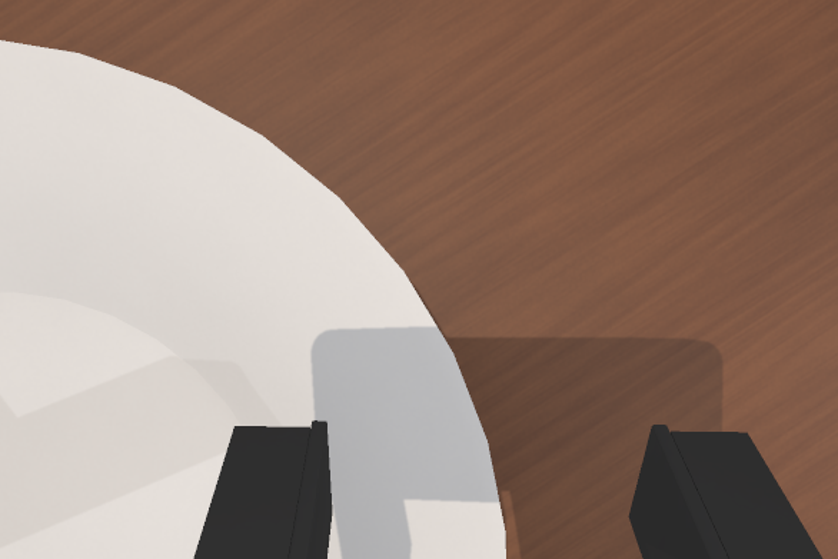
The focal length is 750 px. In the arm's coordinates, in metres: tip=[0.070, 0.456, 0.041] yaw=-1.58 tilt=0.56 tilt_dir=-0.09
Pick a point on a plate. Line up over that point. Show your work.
Plate: at (112, 409)
Going straight down, the gripper lands at: (448, 431)
Error right in the image ~ -0.062 m
Error up in the image ~ 0.002 m
Image right, in the arm's axes = (cos(yaw), sin(yaw)) = (cos(-1.58), sin(-1.58)) = (-0.009, -1.000)
Image up, in the arm's axes = (-sin(yaw), cos(yaw)) = (1.000, -0.009)
Move = error right * image right + error up * image up = -0.062 * (-0.009, -1.000) + 0.002 * (1.000, -0.009) = (0.003, 0.062) m
New position = tip + move = (0.070, 0.456) + (0.003, 0.062) = (0.073, 0.518) m
Distance to move = sqrt(0.003**2 + 0.062**2) = 0.062 m
Lined up before the move (within 0.02 m)? 0.062 >= 0.02, so no
